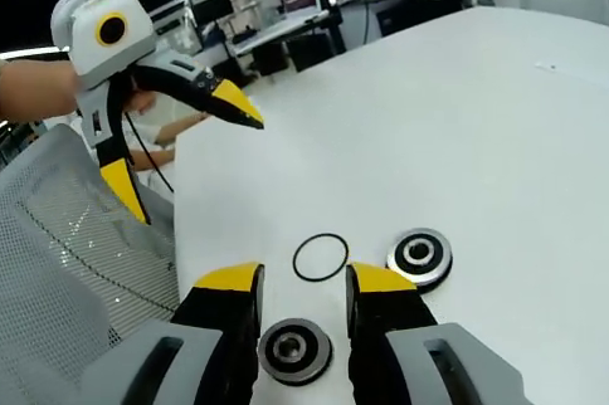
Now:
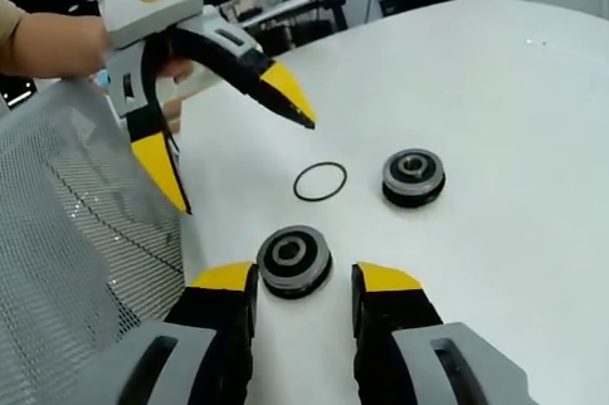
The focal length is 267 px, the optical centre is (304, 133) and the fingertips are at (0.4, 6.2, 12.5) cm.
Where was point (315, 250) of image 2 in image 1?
[315, 346]
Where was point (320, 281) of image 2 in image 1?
[322, 373]
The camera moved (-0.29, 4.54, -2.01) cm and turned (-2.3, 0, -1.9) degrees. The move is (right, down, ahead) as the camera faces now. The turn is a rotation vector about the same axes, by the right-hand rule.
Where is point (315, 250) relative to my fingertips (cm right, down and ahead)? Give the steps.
Match in image 1: (315, 346)
Lens distortion: too large to triangulate
Depth by eye ~ 13.1 cm
Right of the camera ~ 0.6 cm
Down from the camera ~ 6.2 cm
From the fingertips = (right, down, depth) - fingertips = (0.6, 6.2, 13.1) - (0.4, 6.2, 12.5) = (0.2, 0.0, 0.6) cm
Would closing now pinch that exact spot? maybe
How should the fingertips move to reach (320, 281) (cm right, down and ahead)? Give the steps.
Match in image 1: (322, 373)
Lens distortion: too large to triangulate
Depth by eye ~ 12.3 cm
Right of the camera ~ 0.9 cm
Down from the camera ~ 7.7 cm
From the fingertips = (right, down, depth) - fingertips = (0.9, 7.7, 12.3) - (0.4, 6.2, 12.5) = (0.5, 1.5, -0.2) cm
Would closing now pinch that exact spot? maybe
